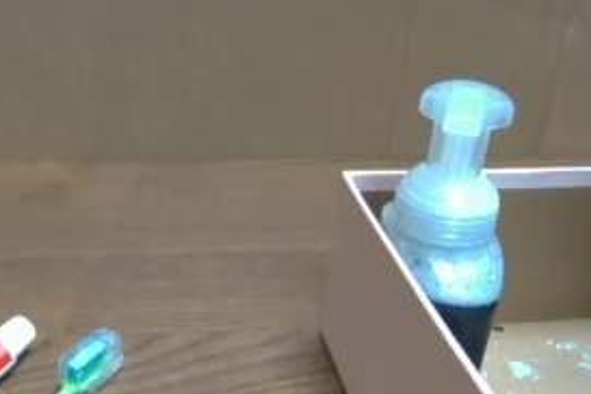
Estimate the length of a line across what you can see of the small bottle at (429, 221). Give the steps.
True size ≈ 4.5 cm
Edge pixels: (381, 219), (494, 225)
Size in pixels = √((494 − 381)² + (225 − 219)²) = 113 px
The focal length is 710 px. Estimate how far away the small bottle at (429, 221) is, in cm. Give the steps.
Distance from the camera = focal length × true size / size in pixels = 710 × 4.5 / 113 = 28.3 cm
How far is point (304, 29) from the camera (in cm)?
57.4
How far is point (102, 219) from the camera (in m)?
0.52
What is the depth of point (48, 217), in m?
0.52
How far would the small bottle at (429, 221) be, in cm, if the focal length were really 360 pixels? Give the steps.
Distance from the camera = focal length × true size / size in pixels = 360 × 4.5 / 113 = 14.3 cm
